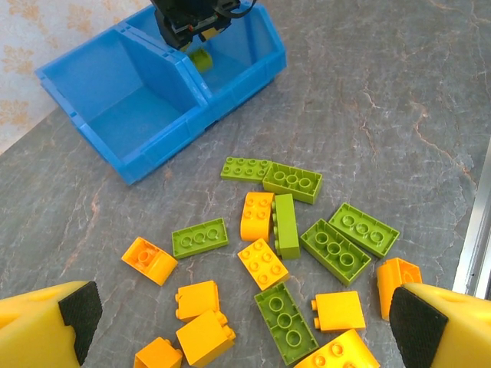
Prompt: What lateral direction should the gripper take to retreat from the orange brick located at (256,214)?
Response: left

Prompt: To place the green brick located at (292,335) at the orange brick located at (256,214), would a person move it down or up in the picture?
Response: up

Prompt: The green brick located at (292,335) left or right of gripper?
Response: right

